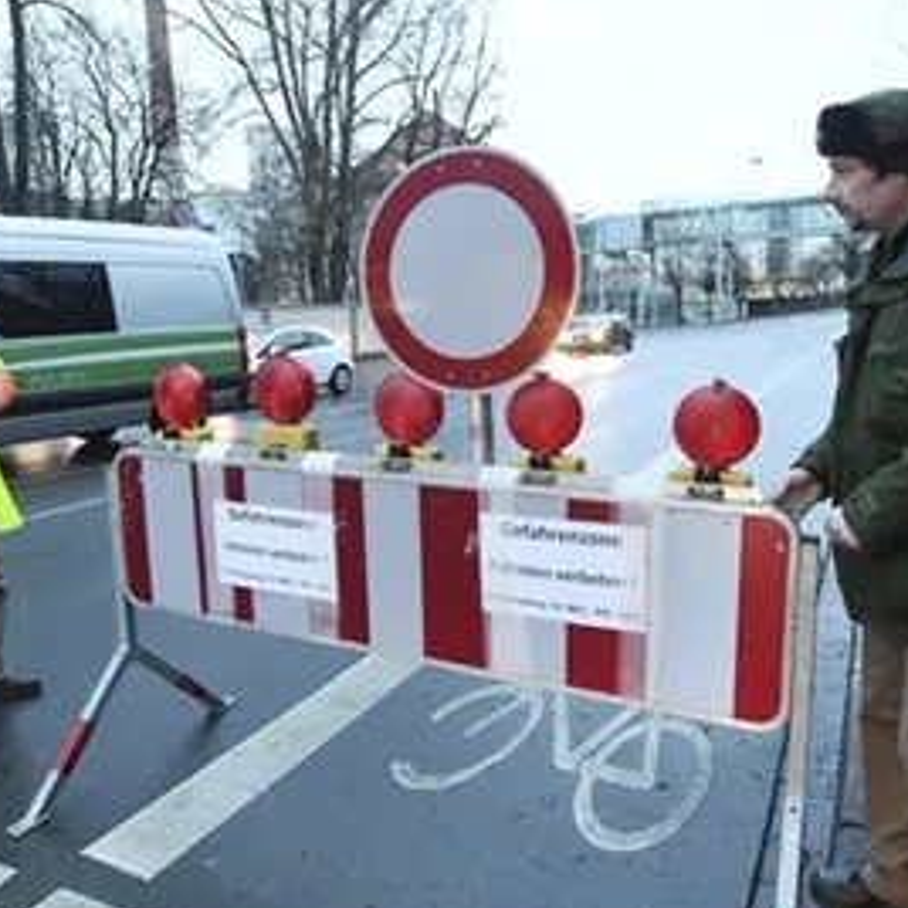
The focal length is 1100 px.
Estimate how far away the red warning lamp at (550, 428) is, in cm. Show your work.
Opposite edges: (545, 372), (545, 470)
True span ≈ 22.6 cm
Apparent span = 470 - 372 = 98 px
Distance from the camera = focal length · true span / apparent span = 1100 · 22.6 / 98 = 253.7 cm
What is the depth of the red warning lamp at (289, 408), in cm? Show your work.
Opposite edges: (283, 353), (285, 450)
True span ≈ 27.8 cm
Apparent span = √((285 - 283)² + (450 - 353)²) = 97 px
Distance from the camera = focal length · true span / apparent span = 1100 · 27.8 / 97 = 315.3 cm
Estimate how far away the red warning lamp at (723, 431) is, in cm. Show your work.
Opposite edges: (716, 379), (716, 483)
True span ≈ 21.8 cm
Apparent span = 483 - 379 = 104 px
Distance from the camera = focal length · true span / apparent span = 1100 · 21.8 / 104 = 230.6 cm
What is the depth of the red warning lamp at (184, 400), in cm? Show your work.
Opposite edges: (181, 362), (181, 437)
True span ≈ 23.3 cm
Apparent span = 437 - 362 = 75 px
Distance from the camera = focal length · true span / apparent span = 1100 · 23.3 / 75 = 341.7 cm
